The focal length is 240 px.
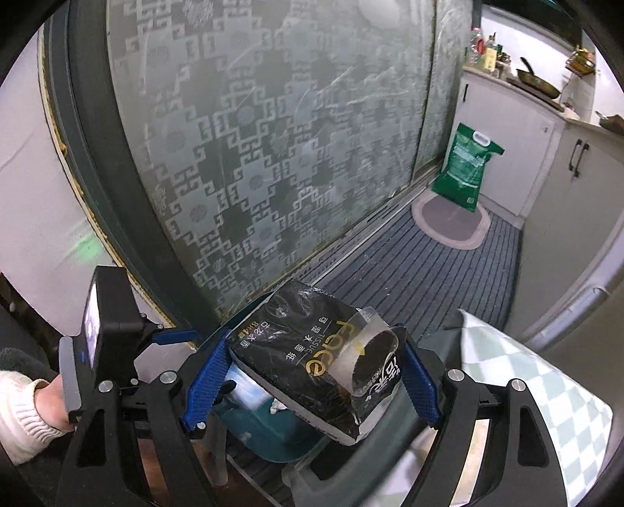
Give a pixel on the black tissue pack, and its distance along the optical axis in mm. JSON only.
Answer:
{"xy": [312, 363], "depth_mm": 92}

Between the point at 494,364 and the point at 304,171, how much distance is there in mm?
438

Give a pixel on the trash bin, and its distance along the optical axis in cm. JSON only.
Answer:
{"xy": [273, 425], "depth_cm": 46.9}

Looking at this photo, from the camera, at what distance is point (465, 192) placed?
1010 mm

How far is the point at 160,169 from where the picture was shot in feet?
0.801

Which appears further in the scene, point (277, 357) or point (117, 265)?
point (117, 265)

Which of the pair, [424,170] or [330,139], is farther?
[424,170]

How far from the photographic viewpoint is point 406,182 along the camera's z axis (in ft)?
2.972

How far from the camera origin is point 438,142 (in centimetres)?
108.9

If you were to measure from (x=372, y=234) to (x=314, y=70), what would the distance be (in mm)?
617

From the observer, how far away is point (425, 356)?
0.276 feet

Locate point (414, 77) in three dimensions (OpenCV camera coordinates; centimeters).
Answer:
(31.9, -57.1, 51.9)

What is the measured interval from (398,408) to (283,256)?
429mm

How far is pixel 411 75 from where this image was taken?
1.649 ft

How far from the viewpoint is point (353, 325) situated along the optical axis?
107mm

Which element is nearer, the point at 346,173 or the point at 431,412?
the point at 431,412

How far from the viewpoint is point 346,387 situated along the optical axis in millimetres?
83

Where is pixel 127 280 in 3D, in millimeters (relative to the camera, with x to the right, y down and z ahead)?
(-139, 13, 142)

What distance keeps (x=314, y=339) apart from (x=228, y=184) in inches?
12.35
